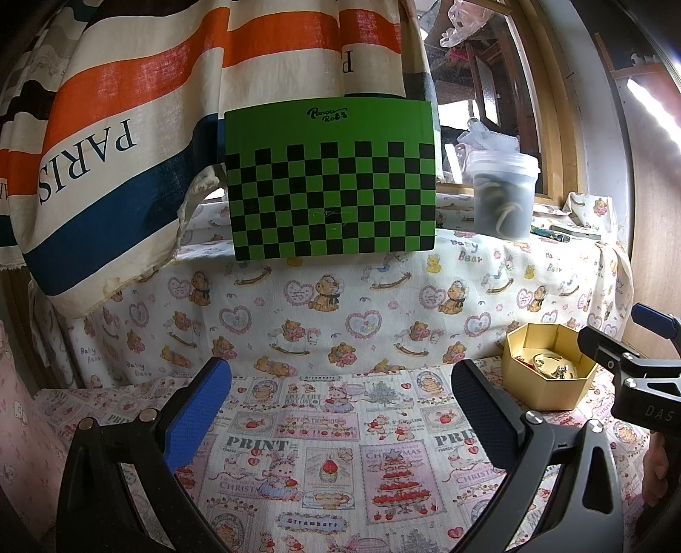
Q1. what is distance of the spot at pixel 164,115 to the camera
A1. About 183 millimetres.

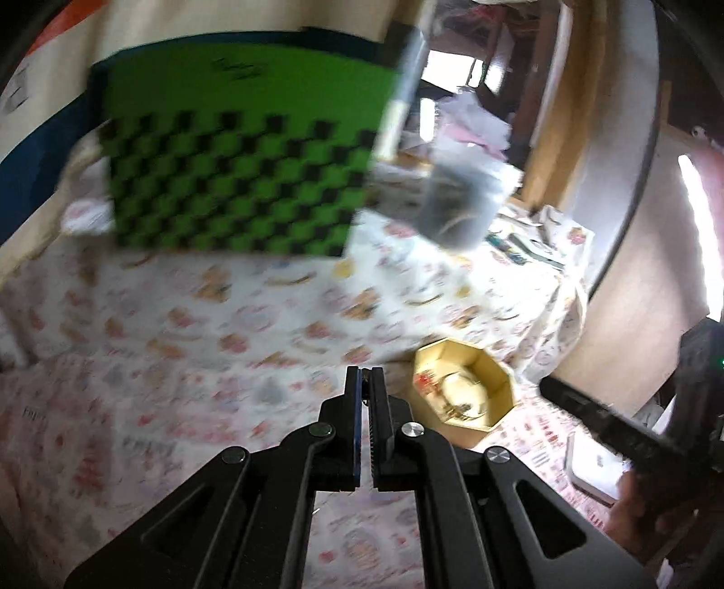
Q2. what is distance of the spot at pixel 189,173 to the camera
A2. About 124 millimetres.

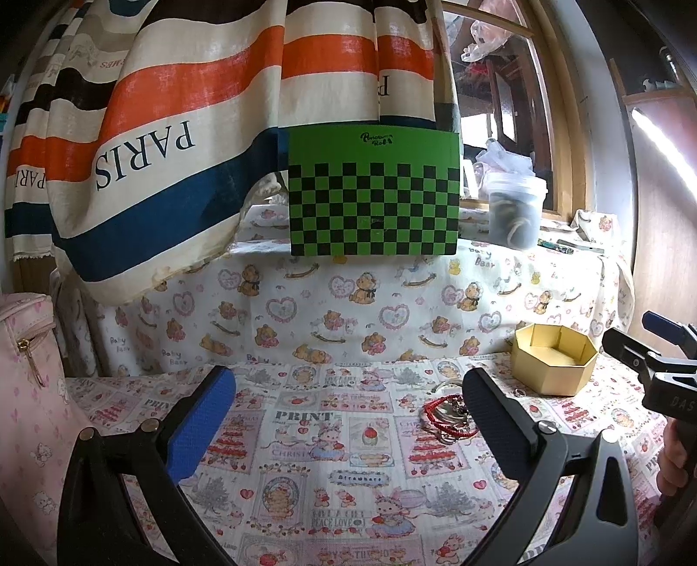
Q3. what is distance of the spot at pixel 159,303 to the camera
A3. About 288 millimetres.

